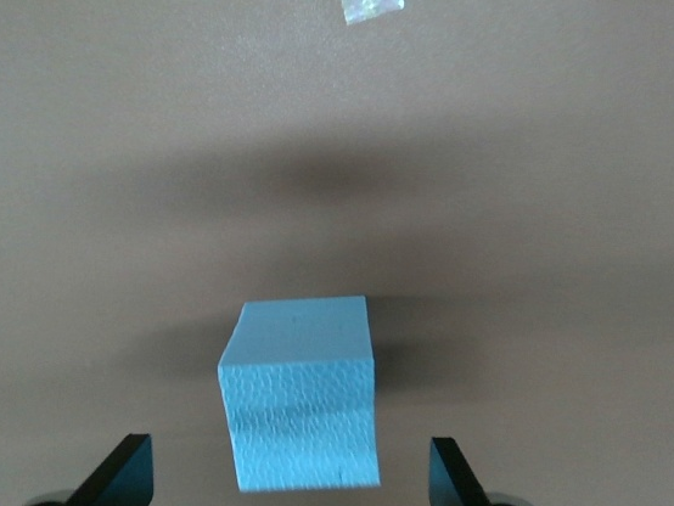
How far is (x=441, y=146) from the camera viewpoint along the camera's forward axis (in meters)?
0.21

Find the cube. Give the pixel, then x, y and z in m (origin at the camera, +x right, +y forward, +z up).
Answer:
[301,394], at (-0.013, 0.173, -0.053)

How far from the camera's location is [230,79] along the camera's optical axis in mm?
203

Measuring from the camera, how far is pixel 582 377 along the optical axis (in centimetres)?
25.0

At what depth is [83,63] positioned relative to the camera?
0.20 metres

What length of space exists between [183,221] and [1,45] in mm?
104

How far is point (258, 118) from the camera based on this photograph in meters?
0.21

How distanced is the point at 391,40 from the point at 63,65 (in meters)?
0.14

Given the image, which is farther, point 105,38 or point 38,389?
point 38,389

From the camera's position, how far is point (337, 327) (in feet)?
0.66

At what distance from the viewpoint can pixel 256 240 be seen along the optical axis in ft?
0.74

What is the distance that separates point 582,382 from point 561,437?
0.04 m

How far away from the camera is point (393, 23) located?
196 millimetres

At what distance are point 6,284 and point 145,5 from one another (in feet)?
0.50

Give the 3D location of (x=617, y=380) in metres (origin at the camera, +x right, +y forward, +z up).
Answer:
(0.148, 0.250, -0.067)

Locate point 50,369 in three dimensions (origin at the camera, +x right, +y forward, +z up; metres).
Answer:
(-0.157, 0.250, -0.064)

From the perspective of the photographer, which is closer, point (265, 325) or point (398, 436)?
point (265, 325)
